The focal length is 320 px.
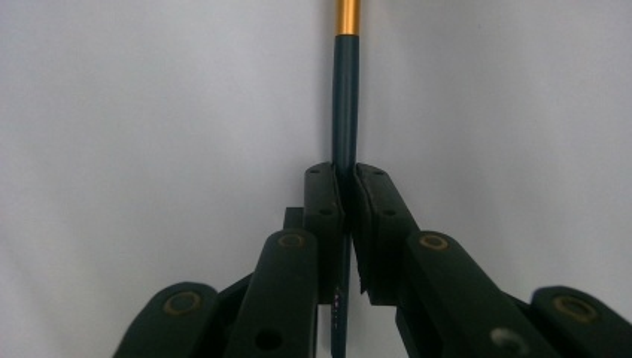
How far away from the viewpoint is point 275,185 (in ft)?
0.360

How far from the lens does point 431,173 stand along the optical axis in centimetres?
11.1

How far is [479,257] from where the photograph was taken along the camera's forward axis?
0.382 ft

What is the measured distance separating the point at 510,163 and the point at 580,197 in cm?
3.0

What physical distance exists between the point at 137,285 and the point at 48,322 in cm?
3.5

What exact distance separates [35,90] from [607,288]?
21.1 centimetres

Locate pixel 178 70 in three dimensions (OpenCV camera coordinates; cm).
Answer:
(-4.4, -3.5, 10.3)

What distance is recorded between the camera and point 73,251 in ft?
0.362

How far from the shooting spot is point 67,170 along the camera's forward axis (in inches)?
4.18

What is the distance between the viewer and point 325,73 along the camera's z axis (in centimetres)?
10.5

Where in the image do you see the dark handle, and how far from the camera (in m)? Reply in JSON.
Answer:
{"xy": [345, 103], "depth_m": 0.092}

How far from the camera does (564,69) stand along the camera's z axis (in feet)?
0.355

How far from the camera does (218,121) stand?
0.106m

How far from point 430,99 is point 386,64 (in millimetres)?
18

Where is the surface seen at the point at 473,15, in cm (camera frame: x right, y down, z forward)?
(5.2, -5.4, 10.5)
